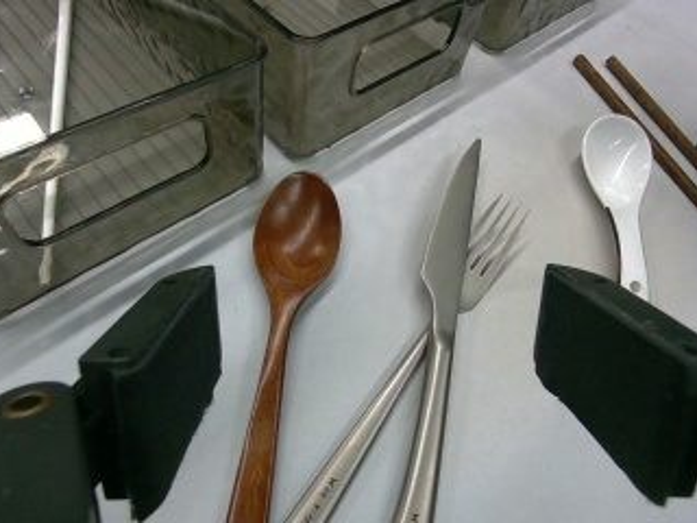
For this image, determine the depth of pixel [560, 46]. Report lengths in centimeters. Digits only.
36.2
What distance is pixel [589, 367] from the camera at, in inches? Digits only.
3.3
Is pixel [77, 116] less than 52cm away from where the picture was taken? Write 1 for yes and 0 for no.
1
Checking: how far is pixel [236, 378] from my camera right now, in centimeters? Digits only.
19.9
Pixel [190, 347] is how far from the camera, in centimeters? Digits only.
8.3
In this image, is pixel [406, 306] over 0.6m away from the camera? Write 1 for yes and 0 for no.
0
